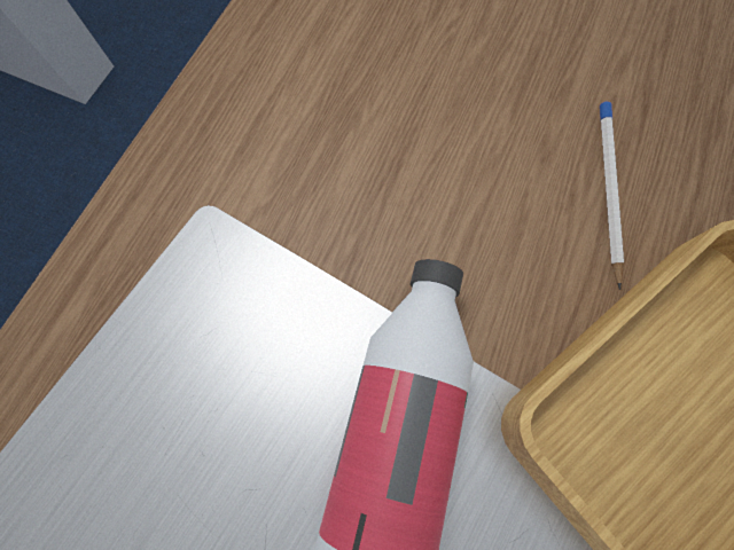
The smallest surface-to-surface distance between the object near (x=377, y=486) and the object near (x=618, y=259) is 4 inches.
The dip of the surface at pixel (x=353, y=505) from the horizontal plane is 34°.
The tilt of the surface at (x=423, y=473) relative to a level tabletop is 23°.
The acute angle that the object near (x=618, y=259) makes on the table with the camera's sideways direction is 84°.
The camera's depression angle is 72°.
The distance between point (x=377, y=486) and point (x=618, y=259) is 9 inches.
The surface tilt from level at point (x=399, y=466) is 0°.
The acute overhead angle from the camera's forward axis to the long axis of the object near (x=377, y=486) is 14°.
